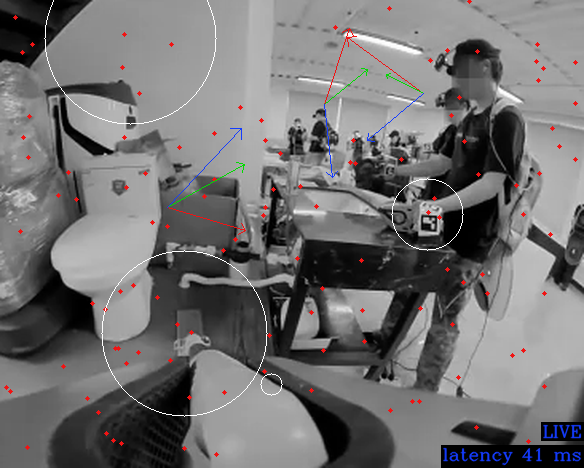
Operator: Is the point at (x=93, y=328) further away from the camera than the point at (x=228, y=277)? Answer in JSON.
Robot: {"value": false}
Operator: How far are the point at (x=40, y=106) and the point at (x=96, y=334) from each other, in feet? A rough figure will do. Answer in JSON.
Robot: {"value_ft": 4}
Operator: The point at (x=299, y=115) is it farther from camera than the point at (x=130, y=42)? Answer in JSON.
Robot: {"value": true}
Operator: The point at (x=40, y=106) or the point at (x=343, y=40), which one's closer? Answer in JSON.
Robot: {"value": "point at (x=40, y=106)"}
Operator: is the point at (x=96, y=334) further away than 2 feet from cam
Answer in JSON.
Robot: {"value": true}
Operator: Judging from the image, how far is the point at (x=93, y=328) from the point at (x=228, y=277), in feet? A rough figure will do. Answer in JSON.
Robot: {"value_ft": 3}
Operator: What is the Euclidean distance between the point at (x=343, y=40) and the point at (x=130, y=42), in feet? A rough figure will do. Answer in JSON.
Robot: {"value_ft": 15}
